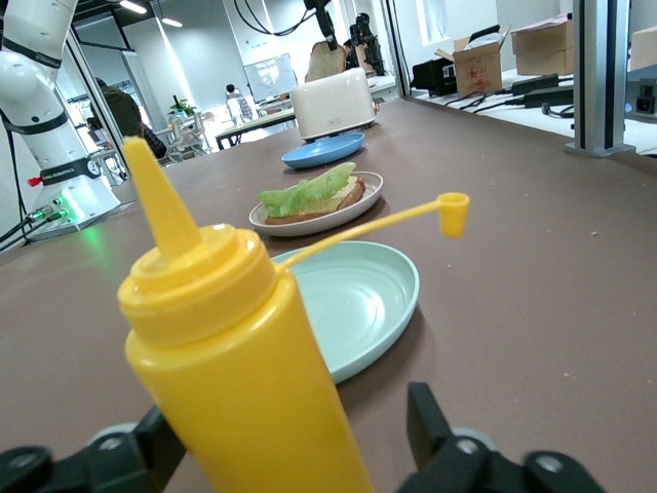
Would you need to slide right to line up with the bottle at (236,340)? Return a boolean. false
